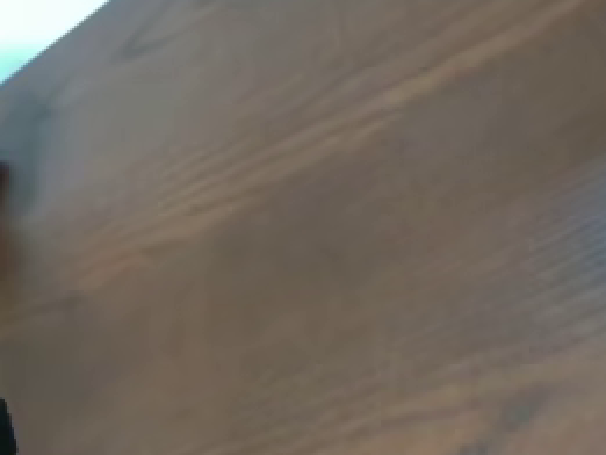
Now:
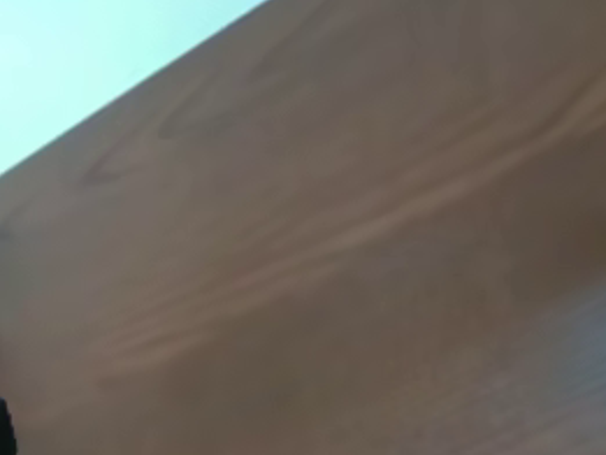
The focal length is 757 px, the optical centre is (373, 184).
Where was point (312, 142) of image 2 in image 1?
[352, 1]
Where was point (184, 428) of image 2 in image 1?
[232, 289]
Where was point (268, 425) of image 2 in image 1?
[314, 285]
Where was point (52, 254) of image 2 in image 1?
[96, 127]
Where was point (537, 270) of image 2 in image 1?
[592, 121]
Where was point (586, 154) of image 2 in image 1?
out of view
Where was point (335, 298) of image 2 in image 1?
[379, 158]
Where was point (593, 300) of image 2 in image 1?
out of view
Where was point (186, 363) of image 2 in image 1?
[232, 227]
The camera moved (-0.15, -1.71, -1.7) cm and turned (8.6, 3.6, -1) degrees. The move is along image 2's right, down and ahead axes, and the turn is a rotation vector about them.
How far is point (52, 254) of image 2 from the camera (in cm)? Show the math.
In image 1: (96, 127)
Lens distortion: small
Corrected for the turn = (96, 127) rotated by (-8.6, -3.6, 1) degrees = (41, 235)
Parallax in y = 235 − 254 = -19 px
Pixels from centre = 235 − 184 = 51 px
Depth = (focal length × move down − pixels from centre × move ahead) ÷ parallax = (757 × (-1.71) − 51 × (-1.7)) ÷ (-19) = (-1294.47 − (-86.7)) ÷ (-19) = -1207.77 ÷ (-19) = 63.6 cm
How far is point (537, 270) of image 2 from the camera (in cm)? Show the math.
In image 1: (592, 121)
Lens distortion: small
Corrected for the turn = (592, 121) rotated by (-8.6, -3.6, 1) degrees = (541, 238)
Parallax in y = 238 − 270 = -32 px
Pixels from centre = 238 − 184 = 54 px
Depth = (focal length × move down − pixels from centre × move ahead) ÷ parallax = (757 × (-1.71) − 54 × (-1.7)) ÷ (-32) = (-1294.47 − (-91.8)) ÷ (-32) = -1202.67 ÷ (-32) = 37.6 cm
